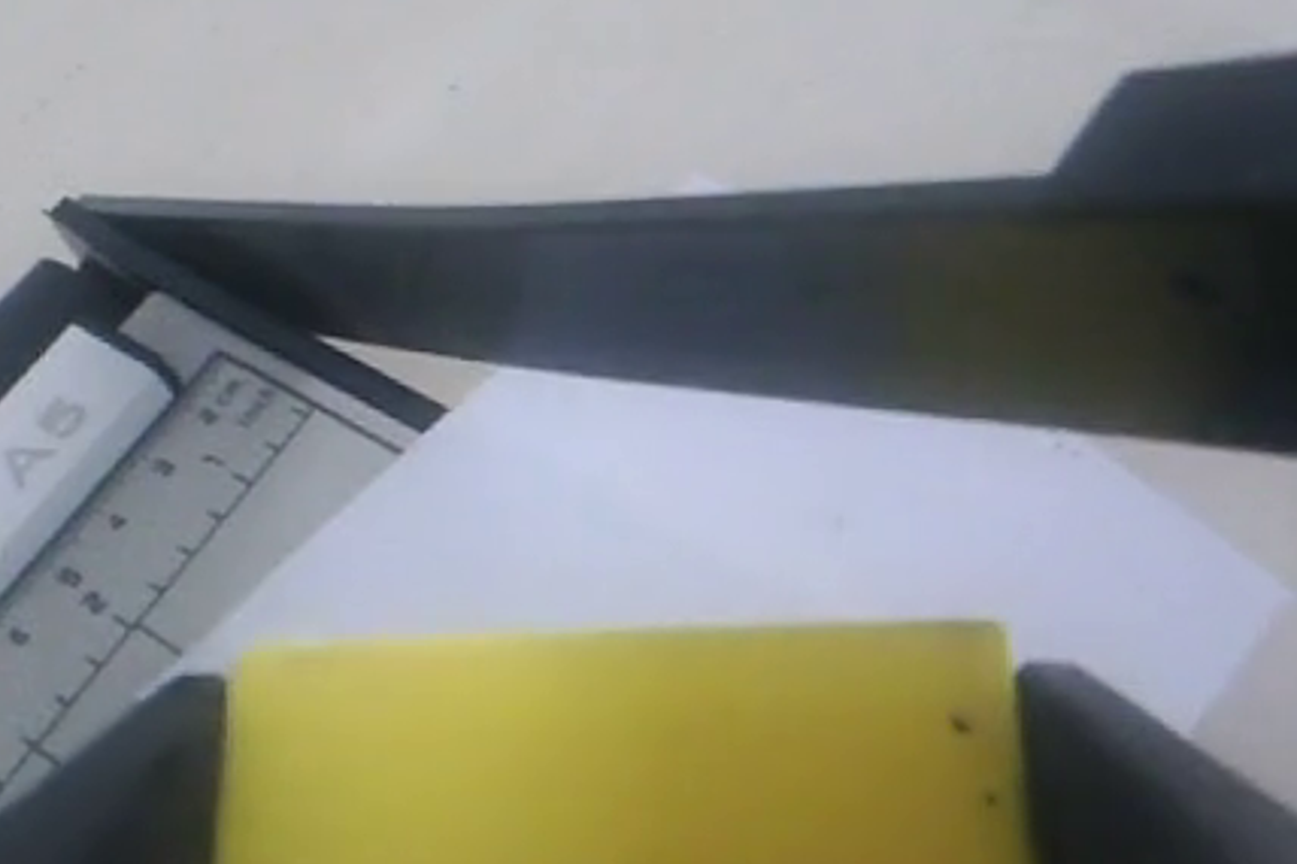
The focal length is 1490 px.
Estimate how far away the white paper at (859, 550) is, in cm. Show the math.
Physical size ≈ 13.6 cm
Endpoints: (337, 518), (1272, 576)
Size in the image = √((1272 - 337)² + (576 - 518)²) = 937 px
Distance = focal length × physical size / size in the image = 1490 × 13.6 / 937 = 21.6 cm
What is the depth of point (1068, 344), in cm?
11.3
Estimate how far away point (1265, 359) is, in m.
0.100
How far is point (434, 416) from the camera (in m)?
0.219
